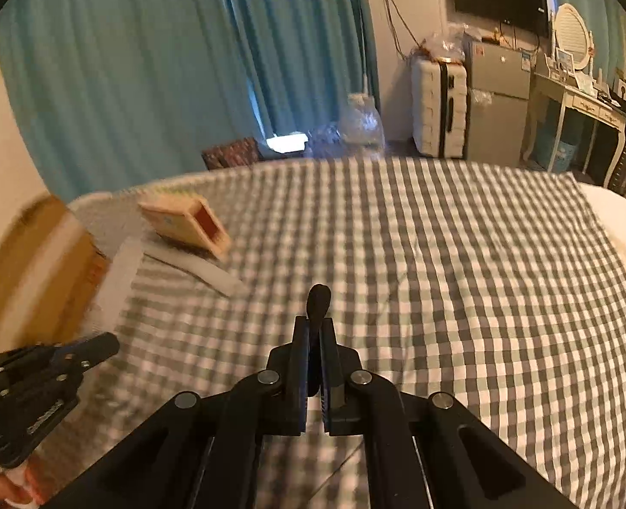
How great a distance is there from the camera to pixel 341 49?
129.6 cm

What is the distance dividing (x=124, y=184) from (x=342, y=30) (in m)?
1.494

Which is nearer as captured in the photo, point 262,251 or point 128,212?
point 262,251

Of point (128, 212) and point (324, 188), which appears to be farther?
point (128, 212)

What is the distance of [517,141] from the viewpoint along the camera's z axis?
3.476 ft

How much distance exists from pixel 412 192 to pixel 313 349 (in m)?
0.224

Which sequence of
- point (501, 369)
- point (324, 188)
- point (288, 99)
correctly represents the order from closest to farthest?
point (501, 369)
point (324, 188)
point (288, 99)

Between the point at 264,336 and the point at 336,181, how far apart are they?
0.191 m

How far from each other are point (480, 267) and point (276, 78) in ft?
5.985

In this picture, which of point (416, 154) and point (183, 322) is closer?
point (183, 322)

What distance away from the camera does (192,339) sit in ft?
0.670

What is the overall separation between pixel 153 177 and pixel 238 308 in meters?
0.977

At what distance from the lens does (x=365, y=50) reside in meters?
1.267

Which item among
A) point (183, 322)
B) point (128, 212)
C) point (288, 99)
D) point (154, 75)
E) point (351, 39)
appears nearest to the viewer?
point (183, 322)

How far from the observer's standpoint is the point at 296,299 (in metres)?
0.212

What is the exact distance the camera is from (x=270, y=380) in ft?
0.244

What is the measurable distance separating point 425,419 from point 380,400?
0.62 inches

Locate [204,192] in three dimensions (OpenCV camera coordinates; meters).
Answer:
(-0.153, -0.088, 0.346)

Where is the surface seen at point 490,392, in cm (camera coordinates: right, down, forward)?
(11.8, 9.1, 12.9)

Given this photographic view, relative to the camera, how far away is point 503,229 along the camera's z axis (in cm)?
21.5

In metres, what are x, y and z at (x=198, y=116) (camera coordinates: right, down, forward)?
(-0.593, -0.716, 1.147)

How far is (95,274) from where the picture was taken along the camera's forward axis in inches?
10.60

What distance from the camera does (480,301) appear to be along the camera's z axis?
174 mm
